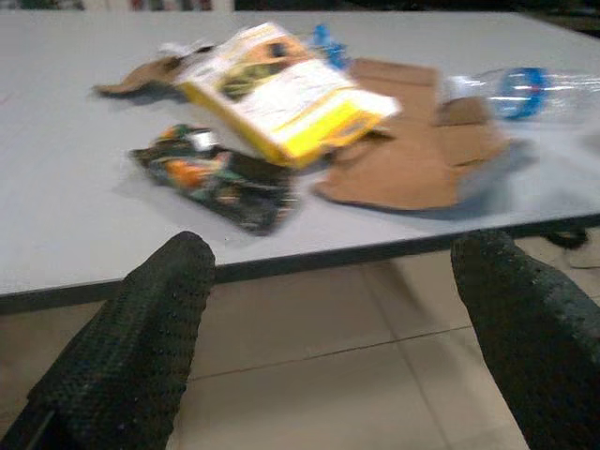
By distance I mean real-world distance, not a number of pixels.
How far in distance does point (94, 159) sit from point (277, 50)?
0.185m

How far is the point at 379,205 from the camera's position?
0.263 meters

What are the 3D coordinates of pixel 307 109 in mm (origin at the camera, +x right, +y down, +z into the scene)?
(2, -91, 303)

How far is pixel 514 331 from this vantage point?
2.90 inches

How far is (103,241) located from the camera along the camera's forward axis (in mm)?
232

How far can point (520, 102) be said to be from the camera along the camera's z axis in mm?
384

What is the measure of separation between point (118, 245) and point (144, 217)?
0.027 metres

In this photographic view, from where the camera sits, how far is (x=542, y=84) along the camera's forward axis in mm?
376

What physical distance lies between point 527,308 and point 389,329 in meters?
0.999

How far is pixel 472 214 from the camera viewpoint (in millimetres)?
271

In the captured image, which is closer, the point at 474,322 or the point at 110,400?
the point at 110,400

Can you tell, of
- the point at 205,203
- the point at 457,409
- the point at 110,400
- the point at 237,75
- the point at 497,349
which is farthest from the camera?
the point at 457,409

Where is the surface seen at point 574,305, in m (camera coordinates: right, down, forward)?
(0.046, 0.014, 0.065)

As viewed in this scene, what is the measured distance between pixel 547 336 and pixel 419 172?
0.242 m

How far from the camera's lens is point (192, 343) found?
8.5 cm

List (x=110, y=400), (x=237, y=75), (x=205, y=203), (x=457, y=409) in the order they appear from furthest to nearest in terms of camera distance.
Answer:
(x=457, y=409), (x=237, y=75), (x=205, y=203), (x=110, y=400)

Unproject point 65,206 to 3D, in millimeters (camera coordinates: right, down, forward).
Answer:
(-160, -12, 255)

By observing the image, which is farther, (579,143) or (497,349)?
(579,143)

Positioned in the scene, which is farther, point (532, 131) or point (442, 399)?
point (442, 399)

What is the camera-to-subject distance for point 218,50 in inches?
14.86

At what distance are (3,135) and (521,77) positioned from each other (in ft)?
1.580

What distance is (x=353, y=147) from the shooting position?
309mm

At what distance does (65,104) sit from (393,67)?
337 mm
